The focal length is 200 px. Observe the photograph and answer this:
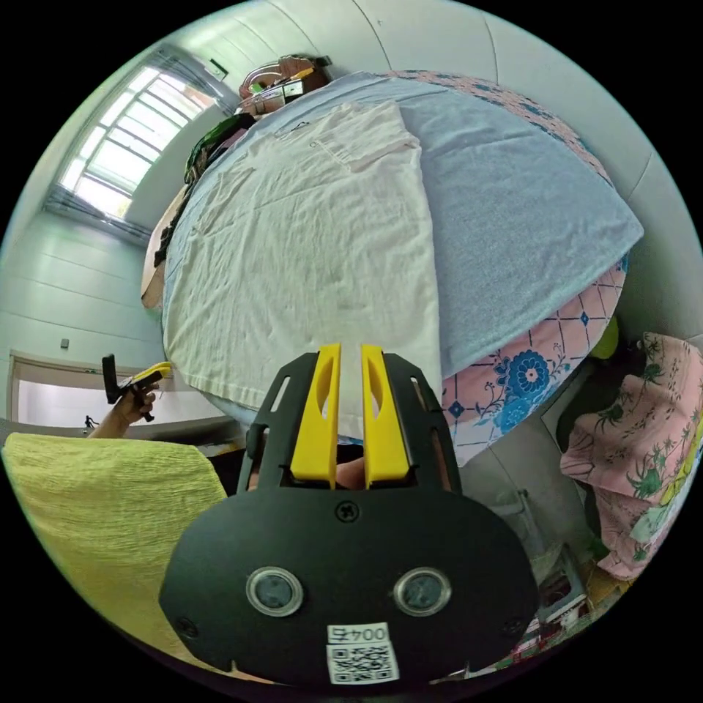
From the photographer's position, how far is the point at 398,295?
0.238 m

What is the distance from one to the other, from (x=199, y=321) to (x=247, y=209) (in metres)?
0.292

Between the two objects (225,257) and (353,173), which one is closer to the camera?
(353,173)

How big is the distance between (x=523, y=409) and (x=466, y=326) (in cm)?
12.4

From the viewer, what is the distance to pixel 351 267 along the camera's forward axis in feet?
0.874

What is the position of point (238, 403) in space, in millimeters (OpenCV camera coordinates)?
(-194, 82, 320)

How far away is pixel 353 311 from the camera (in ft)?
0.848

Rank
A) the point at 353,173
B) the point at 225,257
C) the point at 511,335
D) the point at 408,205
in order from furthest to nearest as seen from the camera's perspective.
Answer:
the point at 225,257
the point at 353,173
the point at 408,205
the point at 511,335

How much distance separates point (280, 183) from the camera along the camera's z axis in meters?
0.357

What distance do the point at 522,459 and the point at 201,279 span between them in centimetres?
168.3

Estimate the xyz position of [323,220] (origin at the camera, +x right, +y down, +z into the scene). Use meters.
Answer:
(-0.045, -0.224, 0.294)

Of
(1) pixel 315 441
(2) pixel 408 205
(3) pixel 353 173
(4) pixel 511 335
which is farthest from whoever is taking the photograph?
(3) pixel 353 173

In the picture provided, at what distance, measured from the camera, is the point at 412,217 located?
24.0 cm

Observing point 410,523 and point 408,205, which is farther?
point 408,205

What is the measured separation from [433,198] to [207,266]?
517 millimetres

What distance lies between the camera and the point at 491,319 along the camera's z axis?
0.654 feet

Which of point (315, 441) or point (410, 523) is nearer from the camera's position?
point (410, 523)

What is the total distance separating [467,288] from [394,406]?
0.673ft

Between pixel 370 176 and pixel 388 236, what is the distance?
0.469 feet

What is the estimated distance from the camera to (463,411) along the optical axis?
0.205 metres

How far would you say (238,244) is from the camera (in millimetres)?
377

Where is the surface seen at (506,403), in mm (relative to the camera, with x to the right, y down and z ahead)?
(176, 53, 188)

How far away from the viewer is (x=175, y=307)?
1.491ft
